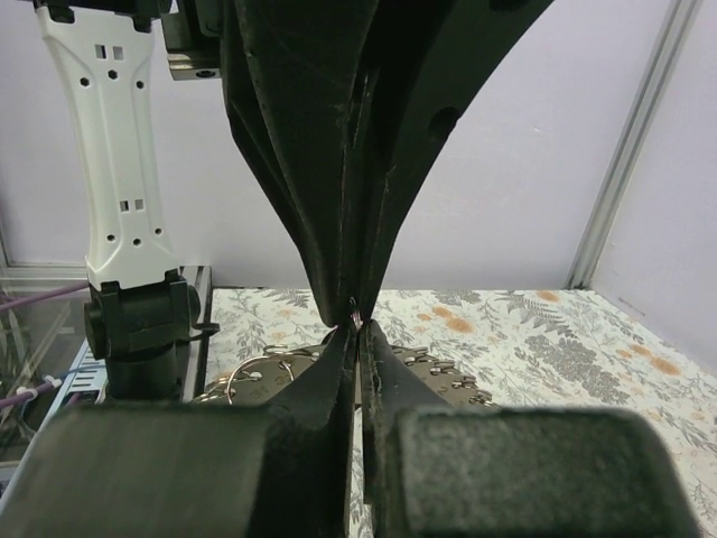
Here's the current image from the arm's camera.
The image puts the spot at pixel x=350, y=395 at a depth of 9 cm.
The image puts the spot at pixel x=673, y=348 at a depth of 69 cm.
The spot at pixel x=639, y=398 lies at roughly 56 cm from the camera.
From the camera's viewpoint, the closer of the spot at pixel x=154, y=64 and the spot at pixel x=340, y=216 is the spot at pixel x=340, y=216.
